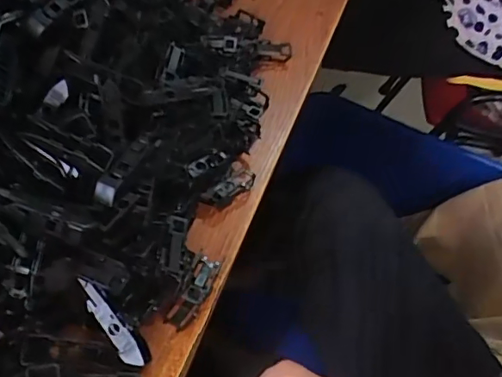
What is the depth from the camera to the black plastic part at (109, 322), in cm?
31.3
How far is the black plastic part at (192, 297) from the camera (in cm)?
35.3
